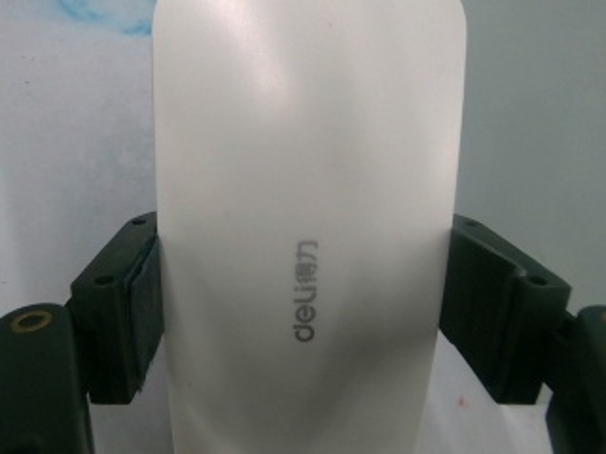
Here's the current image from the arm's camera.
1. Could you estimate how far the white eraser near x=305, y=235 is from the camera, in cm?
8.3
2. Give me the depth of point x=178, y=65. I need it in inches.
3.0
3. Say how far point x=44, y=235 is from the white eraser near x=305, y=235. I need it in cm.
9.9
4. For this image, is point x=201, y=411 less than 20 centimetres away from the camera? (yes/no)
yes
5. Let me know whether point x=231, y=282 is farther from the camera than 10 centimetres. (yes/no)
no
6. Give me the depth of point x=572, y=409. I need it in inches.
2.6
